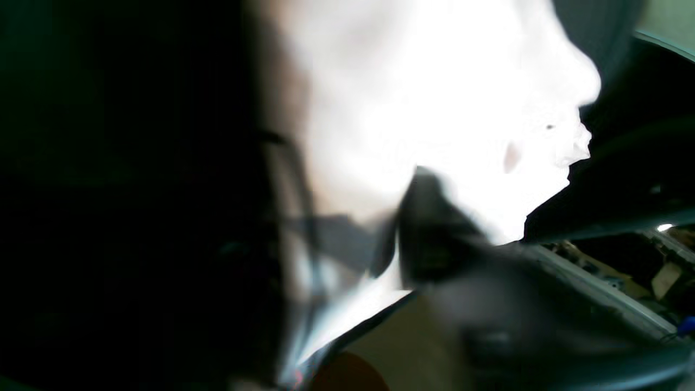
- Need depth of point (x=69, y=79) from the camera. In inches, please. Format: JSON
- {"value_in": 2.2}
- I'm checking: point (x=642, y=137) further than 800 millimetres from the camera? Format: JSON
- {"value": false}
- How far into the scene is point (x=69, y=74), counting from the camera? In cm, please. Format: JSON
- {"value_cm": 5.7}
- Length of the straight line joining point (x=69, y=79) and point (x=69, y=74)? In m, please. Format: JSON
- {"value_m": 0.001}
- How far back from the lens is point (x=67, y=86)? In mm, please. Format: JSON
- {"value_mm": 56}
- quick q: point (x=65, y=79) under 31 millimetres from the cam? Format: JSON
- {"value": false}
